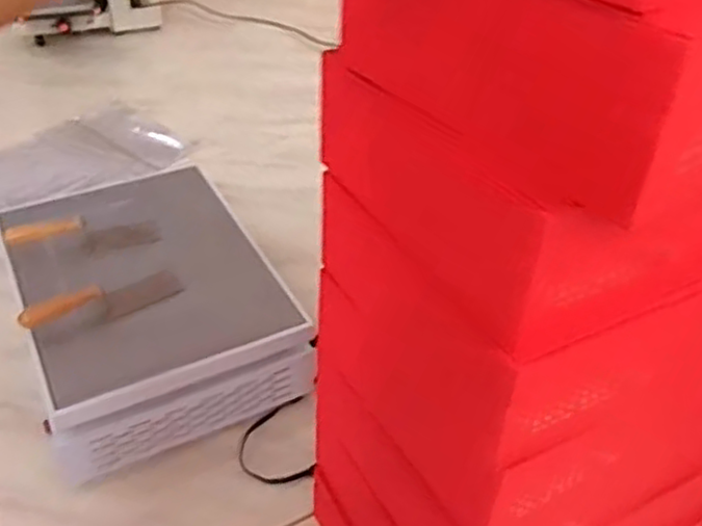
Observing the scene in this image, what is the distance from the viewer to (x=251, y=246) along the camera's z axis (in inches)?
39.80

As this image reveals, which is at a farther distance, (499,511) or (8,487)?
(8,487)

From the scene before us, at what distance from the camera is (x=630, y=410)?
51.0cm

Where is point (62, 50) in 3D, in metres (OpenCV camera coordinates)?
(-0.744, -0.549, 1.855)

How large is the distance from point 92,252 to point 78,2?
3.316ft

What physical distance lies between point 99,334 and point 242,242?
0.23 m

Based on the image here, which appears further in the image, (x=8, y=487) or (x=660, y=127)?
(x=8, y=487)

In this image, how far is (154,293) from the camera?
94.3 centimetres

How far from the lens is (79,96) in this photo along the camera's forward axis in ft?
6.14

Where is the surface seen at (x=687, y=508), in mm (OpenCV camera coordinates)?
(343, 251, 733)

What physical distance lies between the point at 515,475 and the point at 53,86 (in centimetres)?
175.6

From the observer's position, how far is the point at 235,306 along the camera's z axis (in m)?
0.94

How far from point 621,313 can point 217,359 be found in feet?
1.75

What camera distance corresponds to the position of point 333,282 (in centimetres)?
61.8

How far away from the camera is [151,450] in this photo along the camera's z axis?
0.89 meters

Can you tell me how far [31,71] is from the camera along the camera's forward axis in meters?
1.85

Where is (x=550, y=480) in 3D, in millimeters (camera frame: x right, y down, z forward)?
(141, 154, 509)

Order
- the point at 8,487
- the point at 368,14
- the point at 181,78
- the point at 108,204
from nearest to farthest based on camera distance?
the point at 368,14 → the point at 8,487 → the point at 108,204 → the point at 181,78

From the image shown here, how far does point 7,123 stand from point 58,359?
120.7 centimetres

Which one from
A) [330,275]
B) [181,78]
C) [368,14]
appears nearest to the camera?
[368,14]

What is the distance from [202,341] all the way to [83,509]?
0.786 feet

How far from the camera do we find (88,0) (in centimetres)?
175.6

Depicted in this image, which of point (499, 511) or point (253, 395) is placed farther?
point (253, 395)
